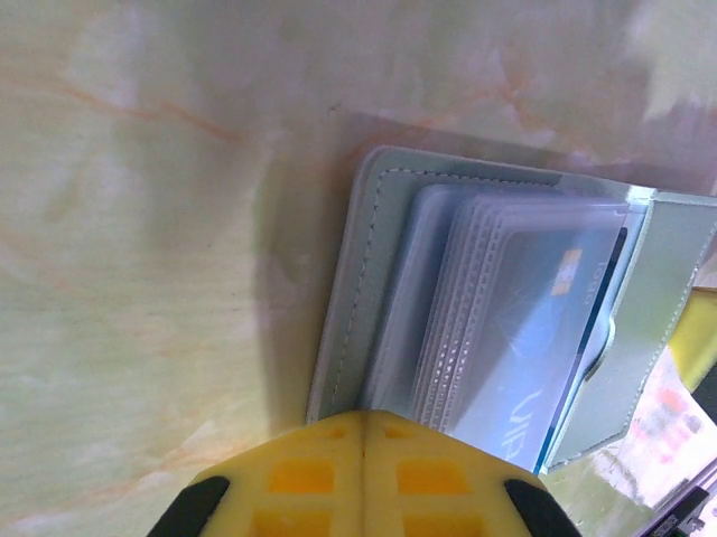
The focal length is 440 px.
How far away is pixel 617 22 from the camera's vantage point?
10.3cm

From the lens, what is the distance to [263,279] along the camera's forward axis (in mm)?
73

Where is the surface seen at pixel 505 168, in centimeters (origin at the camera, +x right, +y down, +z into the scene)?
(3.2, -2.1, 9.4)

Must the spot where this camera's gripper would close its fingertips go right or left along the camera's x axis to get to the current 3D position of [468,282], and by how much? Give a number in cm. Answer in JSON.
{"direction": "right", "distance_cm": 2.0}

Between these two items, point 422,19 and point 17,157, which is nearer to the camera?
point 17,157

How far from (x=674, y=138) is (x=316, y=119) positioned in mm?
132

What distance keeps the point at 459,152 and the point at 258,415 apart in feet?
0.211

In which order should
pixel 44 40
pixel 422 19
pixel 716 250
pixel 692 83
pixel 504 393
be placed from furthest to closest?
1. pixel 716 250
2. pixel 692 83
3. pixel 504 393
4. pixel 422 19
5. pixel 44 40

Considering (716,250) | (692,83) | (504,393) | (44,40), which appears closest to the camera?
(44,40)

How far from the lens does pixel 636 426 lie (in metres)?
0.233

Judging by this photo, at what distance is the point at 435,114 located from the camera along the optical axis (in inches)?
3.20

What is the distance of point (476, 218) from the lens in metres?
0.080

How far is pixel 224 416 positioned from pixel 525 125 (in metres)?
0.086

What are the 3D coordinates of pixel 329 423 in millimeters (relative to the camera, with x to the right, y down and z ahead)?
(-5, 29, 83)

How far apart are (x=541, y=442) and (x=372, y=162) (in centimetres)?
10.1

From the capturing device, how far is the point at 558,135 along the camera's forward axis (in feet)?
0.343

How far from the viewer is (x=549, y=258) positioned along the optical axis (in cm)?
9.2

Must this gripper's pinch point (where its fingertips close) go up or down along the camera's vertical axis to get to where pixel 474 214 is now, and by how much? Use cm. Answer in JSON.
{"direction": "up", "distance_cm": 4.0}

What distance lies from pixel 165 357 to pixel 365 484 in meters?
0.036

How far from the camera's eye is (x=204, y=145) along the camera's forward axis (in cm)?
6.0

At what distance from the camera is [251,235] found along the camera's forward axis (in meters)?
0.069

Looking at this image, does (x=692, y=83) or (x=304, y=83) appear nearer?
(x=304, y=83)

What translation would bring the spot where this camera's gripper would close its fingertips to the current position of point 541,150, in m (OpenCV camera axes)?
(0.042, -0.058, 0.008)

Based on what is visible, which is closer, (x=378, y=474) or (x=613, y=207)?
(x=378, y=474)

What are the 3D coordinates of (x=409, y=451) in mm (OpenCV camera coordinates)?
(8, 30, 72)

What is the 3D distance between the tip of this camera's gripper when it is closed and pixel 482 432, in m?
0.030

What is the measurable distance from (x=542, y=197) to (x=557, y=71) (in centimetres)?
3.1
